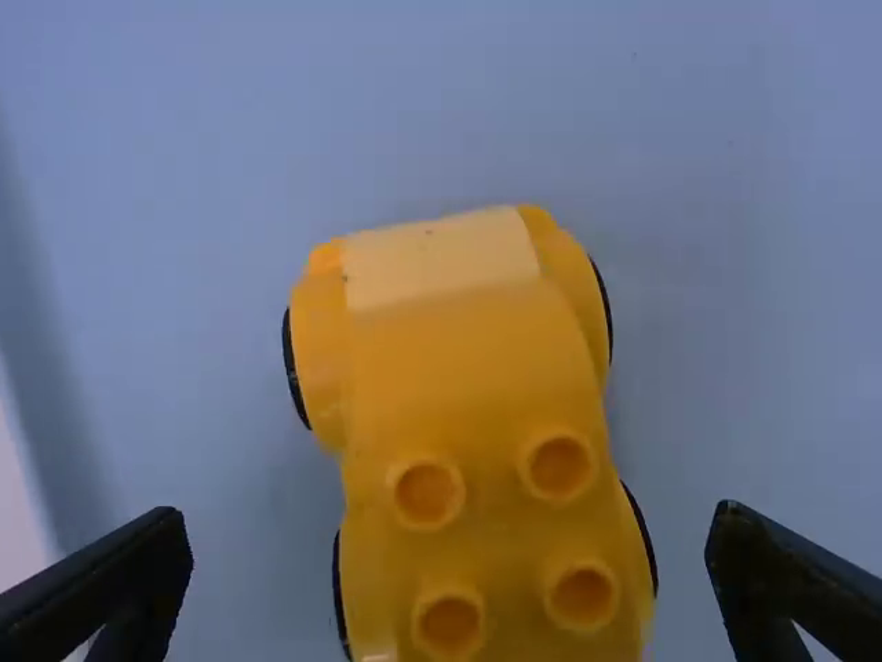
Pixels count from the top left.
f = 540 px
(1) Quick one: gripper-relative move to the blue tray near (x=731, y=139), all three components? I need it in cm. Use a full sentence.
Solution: To bring the fingertips to the blue tray near (x=731, y=139), the gripper must move 7.1 centimetres to the right, 5.9 centimetres up and 7.2 centimetres forward.
